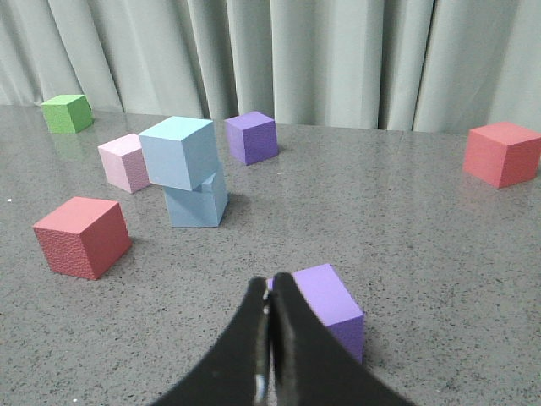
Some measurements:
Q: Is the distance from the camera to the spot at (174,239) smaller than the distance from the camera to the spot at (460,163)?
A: Yep
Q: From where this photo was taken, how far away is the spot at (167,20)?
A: 31.1 inches
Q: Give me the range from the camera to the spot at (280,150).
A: 27.0 inches
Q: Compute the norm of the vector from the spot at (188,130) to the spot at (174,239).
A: 5.1 inches
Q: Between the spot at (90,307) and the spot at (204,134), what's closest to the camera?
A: The spot at (90,307)
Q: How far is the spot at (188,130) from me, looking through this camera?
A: 17.9 inches
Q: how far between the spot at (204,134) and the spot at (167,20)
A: 17.0 inches
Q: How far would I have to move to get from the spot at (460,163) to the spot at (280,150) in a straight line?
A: 10.7 inches
